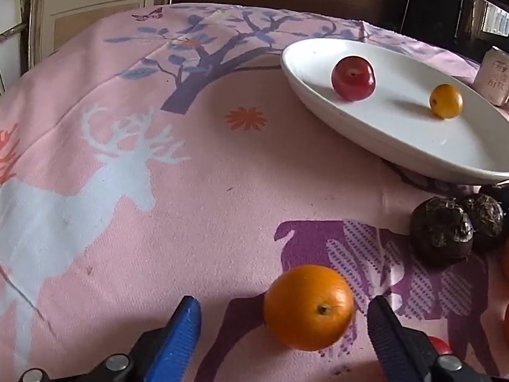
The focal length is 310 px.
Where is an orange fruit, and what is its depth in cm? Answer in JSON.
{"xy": [308, 303], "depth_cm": 10.9}
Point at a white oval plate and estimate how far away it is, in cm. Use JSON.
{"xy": [471, 148], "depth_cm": 25.7}
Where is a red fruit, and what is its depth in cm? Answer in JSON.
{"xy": [353, 77], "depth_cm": 23.9}
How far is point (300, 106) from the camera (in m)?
0.25
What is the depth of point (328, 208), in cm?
18.3
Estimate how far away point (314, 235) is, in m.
0.17
